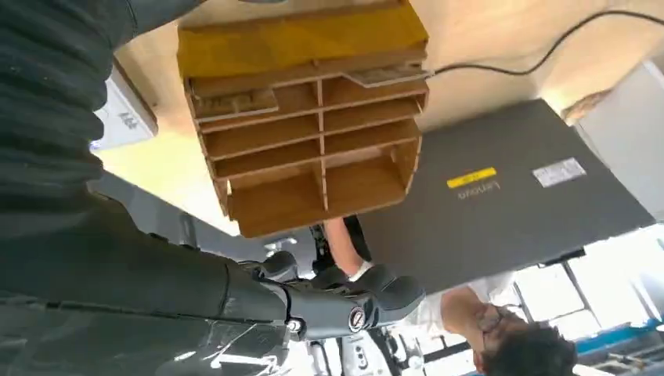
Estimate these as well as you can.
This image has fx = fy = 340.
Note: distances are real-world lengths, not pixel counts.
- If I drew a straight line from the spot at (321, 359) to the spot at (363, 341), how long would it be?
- 0.37 m
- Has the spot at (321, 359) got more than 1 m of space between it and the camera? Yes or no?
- yes
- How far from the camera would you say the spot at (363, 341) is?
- 2.25 m
